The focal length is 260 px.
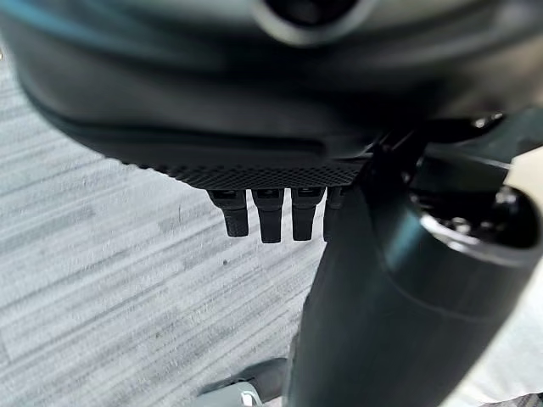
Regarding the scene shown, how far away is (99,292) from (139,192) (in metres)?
0.22

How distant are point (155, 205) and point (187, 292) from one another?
8.18 inches

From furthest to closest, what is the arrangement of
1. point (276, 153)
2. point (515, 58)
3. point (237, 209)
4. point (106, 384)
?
point (106, 384), point (237, 209), point (276, 153), point (515, 58)

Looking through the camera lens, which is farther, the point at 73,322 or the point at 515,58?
the point at 73,322

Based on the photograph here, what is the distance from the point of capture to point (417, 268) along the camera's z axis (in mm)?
56

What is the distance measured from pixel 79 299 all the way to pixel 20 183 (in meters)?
0.28

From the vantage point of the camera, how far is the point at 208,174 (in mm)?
79

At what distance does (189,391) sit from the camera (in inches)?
19.87

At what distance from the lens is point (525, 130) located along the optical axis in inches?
2.07

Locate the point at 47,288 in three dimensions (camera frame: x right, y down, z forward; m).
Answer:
(-0.461, 0.147, 0.500)

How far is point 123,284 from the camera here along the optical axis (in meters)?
0.53

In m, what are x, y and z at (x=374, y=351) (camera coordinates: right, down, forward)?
(0.025, 0.038, 0.070)

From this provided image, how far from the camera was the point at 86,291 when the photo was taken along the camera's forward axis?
51.3cm

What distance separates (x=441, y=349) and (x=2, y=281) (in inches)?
28.54

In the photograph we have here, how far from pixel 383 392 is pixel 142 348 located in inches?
22.52

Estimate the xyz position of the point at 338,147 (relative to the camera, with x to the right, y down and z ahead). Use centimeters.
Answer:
(1.4, -1.6, 6.4)

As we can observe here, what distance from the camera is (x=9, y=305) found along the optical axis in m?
0.48

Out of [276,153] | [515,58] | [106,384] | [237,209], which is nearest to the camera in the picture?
[515,58]

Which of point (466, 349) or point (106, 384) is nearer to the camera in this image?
point (466, 349)

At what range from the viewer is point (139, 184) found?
0.59 metres

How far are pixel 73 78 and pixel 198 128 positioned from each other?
23 mm

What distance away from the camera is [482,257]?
5.0 centimetres

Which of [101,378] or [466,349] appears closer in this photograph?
[466,349]
